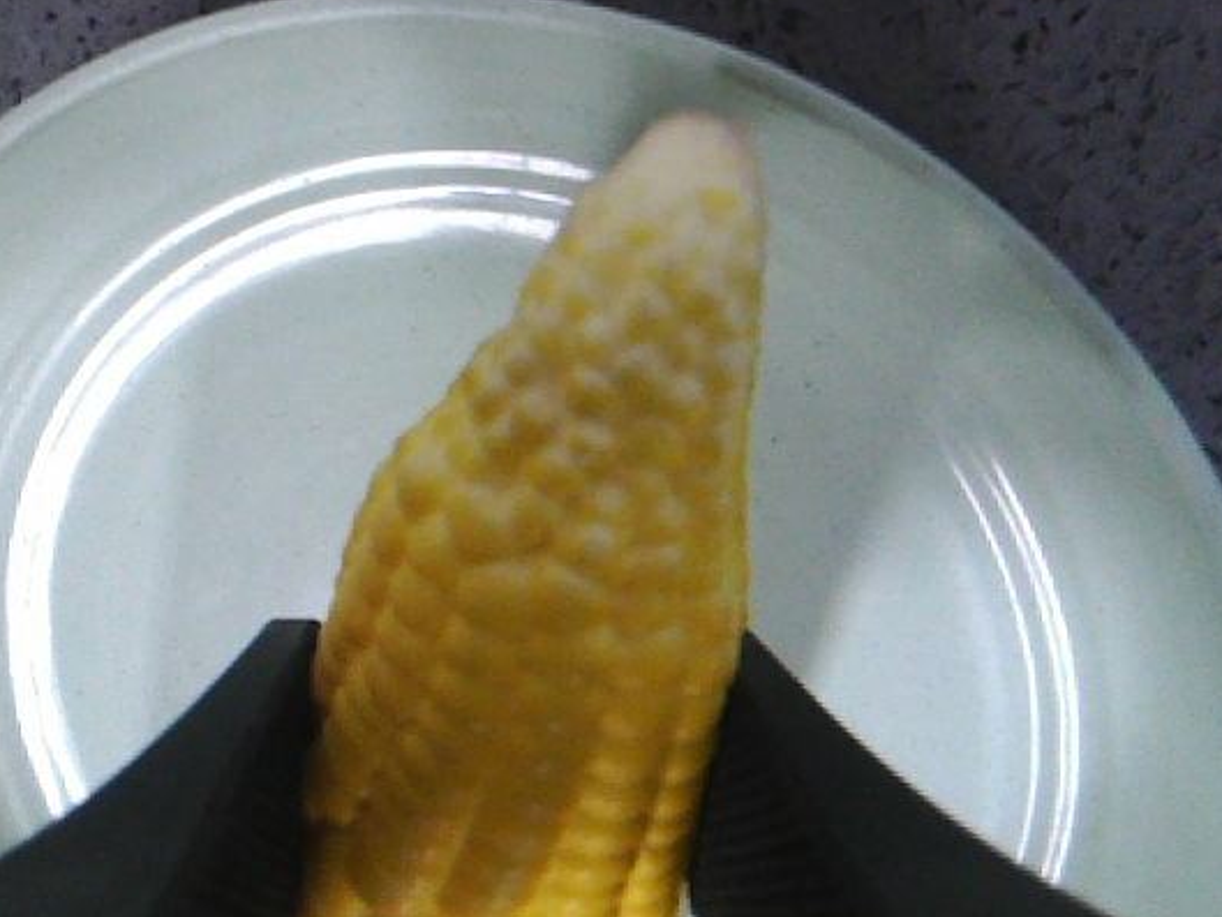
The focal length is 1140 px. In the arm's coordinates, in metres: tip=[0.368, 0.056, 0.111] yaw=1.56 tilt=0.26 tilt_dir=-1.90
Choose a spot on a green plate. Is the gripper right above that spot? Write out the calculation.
Green plate: pixel (93, 433)
Going straight down, the gripper lands at: (510, 705)
Offset right in the image ≈ -0.075 m
Offset up in the image ≈ 0.010 m
Image right, in the arm's axes = (cos(yaw), sin(yaw)) = (cos(1.56), sin(1.56)) = (0.011, 1.000)
Image up, in the arm's axes = (-sin(yaw), cos(yaw)) = (-1.000, 0.011)
Move = offset right × image right + offset up × image up = -0.075 × (0.011, 1.000) + 0.010 × (-1.000, 0.011) = (-0.011, -0.075) m
Goal = tip + move = (0.368, 0.056) + (-0.011, -0.075) = (0.357, -0.019) m
Length of the move = √((-0.011)² + (-0.075)²) = 0.076 m
Lined up (within 0.02 m)? 0.076 ≥ 0.02, so no
